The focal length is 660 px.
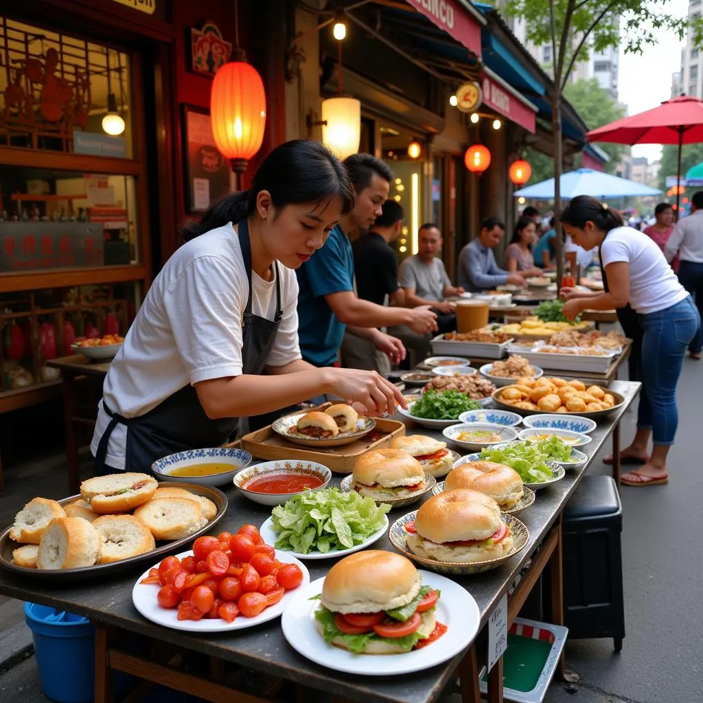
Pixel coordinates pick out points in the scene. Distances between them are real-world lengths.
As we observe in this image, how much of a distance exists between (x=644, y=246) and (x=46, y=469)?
4.90 meters

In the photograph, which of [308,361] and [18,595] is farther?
[308,361]

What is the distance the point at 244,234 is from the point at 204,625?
140 centimetres

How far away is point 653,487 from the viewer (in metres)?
5.39

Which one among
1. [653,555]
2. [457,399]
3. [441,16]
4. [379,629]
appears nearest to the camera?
[379,629]

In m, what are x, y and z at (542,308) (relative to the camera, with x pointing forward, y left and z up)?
(6.24, -1.79, 0.40)

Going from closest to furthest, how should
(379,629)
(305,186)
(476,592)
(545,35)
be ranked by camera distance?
(379,629)
(476,592)
(305,186)
(545,35)

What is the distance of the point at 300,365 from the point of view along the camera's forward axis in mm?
2988

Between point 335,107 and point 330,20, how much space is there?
98 cm

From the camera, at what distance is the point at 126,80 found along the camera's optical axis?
18.3ft

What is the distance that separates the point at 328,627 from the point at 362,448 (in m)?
1.20

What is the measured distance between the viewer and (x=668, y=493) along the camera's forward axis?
17.3ft

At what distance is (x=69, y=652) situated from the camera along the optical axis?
8.53ft

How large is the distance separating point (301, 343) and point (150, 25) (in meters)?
3.14

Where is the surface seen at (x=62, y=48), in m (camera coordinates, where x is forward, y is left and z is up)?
(5.04, 2.20, 2.31)

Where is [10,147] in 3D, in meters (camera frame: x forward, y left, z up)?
(4.67, 2.40, 1.44)

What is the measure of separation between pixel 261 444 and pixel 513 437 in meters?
1.11

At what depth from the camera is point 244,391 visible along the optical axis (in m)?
2.16

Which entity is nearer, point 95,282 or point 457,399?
point 457,399

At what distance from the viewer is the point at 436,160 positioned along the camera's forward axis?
1334 cm

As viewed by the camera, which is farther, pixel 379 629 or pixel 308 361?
pixel 308 361

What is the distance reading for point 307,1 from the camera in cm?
700

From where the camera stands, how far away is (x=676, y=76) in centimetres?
6862
